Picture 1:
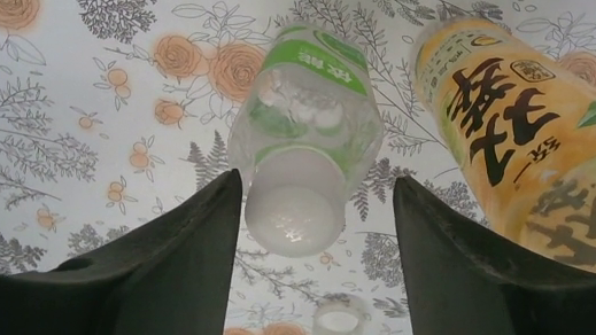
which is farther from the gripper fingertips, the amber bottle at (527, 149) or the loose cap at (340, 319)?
the loose cap
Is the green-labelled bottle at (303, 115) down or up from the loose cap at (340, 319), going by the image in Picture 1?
up
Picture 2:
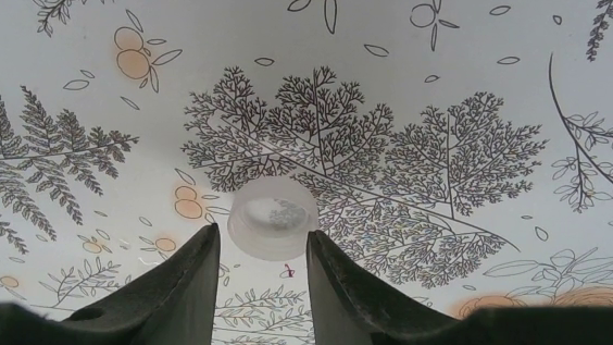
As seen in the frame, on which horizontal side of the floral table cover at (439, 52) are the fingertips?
left
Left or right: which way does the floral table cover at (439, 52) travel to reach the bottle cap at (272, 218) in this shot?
left
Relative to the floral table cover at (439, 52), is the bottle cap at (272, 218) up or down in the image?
down
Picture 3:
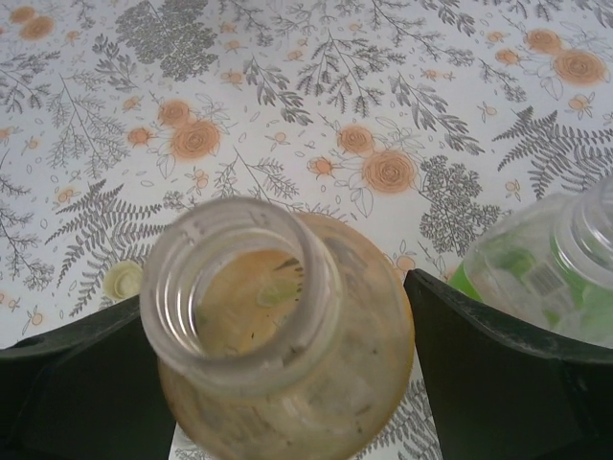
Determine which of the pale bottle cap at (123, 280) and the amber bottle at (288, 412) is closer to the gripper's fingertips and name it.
the amber bottle
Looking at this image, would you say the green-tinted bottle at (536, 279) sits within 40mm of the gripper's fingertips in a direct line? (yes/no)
no
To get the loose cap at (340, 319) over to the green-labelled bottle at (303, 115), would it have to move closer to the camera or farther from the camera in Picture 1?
closer
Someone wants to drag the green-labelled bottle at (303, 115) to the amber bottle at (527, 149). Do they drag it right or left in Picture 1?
right
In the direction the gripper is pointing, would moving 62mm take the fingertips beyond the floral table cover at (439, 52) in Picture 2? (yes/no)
yes
